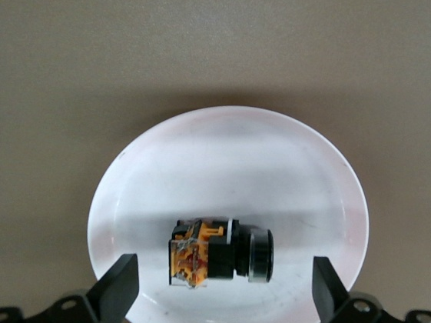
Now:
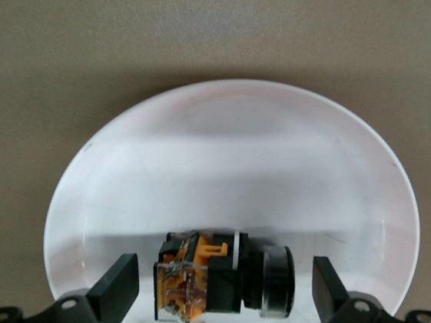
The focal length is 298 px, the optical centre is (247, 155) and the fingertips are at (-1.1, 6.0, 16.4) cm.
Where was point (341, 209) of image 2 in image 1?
[310, 201]
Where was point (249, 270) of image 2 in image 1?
[239, 246]
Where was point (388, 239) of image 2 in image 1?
[346, 224]
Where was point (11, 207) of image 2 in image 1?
[61, 202]
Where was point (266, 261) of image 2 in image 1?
[252, 239]
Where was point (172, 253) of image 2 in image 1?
[181, 234]
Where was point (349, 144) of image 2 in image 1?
[314, 151]
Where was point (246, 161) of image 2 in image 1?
[236, 164]
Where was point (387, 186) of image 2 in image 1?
[344, 183]
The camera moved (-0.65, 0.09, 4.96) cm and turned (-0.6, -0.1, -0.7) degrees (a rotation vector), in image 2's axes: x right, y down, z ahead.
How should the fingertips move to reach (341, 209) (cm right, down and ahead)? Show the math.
Match in image 1: (310, 201)
Lens distortion: small
Without the rotation = (310, 201) rotated by (0.6, 0.1, 0.7) degrees = (310, 199)
Shift in x = 310 - 341 = -31 px
Pixels from centre = 310 - 247 = 63 px
Depth = (focal length * move right - pixels from centre * move ahead) / shift = (298 * (-0.65) - 63 * 4.96) / (-31) = (-193.7 - 312.48) / (-31) = -506.18 / (-31) = 16.3 cm
Right of the camera = (x - centre x) * depth / focal length = (341 - 247) * 16.3 / 298 = 5.1 cm
Down from the camera = (y - centre y) * depth / focal length = (209 - 155) * 16.3 / 298 = 3.0 cm
Offset = (right, down, depth) - fingertips = (5.1, 3.0, 16.3) - (-1.1, 6.0, 16.4) = (6.2, -3.0, -0.1) cm
Between the fingers? no
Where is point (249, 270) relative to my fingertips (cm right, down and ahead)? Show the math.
Match in image 1: (239, 246)
Lens distortion: small
Without the rotation = (239, 246) rotated by (0.6, 0.1, 0.7) degrees = (238, 242)
Shift in y = 242 - 270 = -28 px
Pixels from centre = 242 - 155 = 87 px
Depth = (focal length * move down - pixels from centre * move ahead) / shift = (298 * 0.09 - 87 * 4.96) / (-28) = (26.82 - 431.52) / (-28) = -404.7 / (-28) = 14.5 cm
Right of the camera = (x - centre x) * depth / focal length = (249 - 247) * 14.5 / 298 = 0.1 cm
Down from the camera = (y - centre y) * depth / focal length = (270 - 155) * 14.5 / 298 = 5.6 cm
Offset = (right, down, depth) - fingertips = (0.1, 5.6, 14.5) - (-1.1, 6.0, 16.4) = (1.2, -0.4, -1.9) cm
Between the fingers? yes
